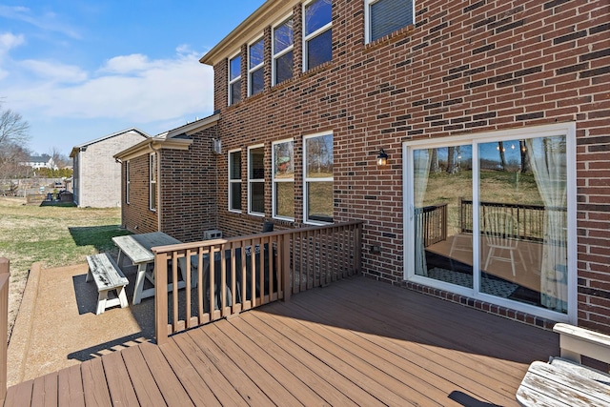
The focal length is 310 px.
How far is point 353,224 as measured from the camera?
4898 mm

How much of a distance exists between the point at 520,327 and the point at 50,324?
6.11m

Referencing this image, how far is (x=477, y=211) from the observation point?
3.83 metres

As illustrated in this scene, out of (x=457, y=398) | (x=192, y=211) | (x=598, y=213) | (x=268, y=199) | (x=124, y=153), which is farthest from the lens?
(x=124, y=153)

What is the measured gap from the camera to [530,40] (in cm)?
322

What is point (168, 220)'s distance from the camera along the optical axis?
8.85 m

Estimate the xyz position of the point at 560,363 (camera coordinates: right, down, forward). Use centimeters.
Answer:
(157, 98, 190)

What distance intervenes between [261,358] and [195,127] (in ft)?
25.8

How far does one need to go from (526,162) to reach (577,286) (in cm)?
133

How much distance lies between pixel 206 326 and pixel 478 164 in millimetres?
3720

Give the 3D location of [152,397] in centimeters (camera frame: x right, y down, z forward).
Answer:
(-112, 143, 228)

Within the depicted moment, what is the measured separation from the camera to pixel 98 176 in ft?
81.8

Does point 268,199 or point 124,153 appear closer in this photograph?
point 268,199

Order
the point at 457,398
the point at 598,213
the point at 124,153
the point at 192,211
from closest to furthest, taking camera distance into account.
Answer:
the point at 457,398, the point at 598,213, the point at 192,211, the point at 124,153

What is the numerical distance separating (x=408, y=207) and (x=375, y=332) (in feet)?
6.42

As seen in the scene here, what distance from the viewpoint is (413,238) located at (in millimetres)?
4484

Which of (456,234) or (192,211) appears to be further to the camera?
(192,211)

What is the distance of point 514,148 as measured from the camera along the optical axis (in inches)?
138

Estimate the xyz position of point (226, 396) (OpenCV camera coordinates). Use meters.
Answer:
(-0.58, 1.42, 2.28)

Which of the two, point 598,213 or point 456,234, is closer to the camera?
point 598,213

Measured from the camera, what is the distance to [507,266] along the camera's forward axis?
372 cm

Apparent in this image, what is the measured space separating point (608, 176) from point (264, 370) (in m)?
3.45

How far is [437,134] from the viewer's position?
13.2 ft
